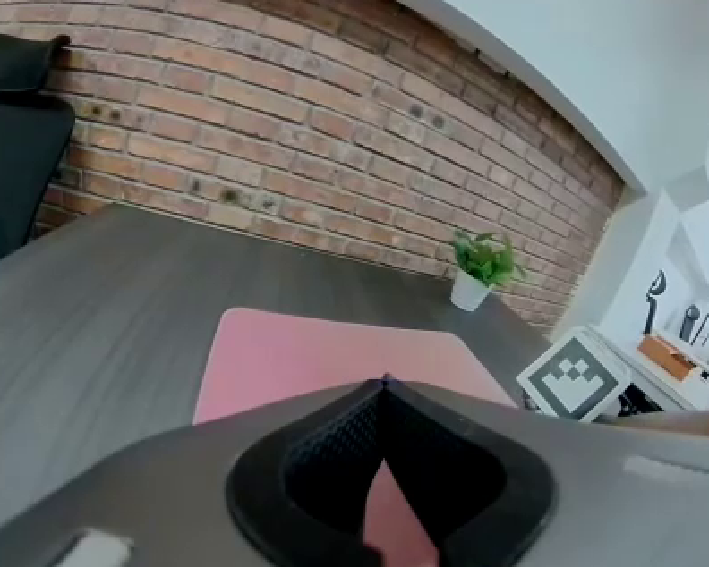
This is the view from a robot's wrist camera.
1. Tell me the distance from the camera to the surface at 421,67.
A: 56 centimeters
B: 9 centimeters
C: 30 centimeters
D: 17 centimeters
A
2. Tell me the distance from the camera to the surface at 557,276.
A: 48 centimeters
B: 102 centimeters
B
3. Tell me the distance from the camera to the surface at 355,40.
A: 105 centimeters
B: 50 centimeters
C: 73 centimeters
B
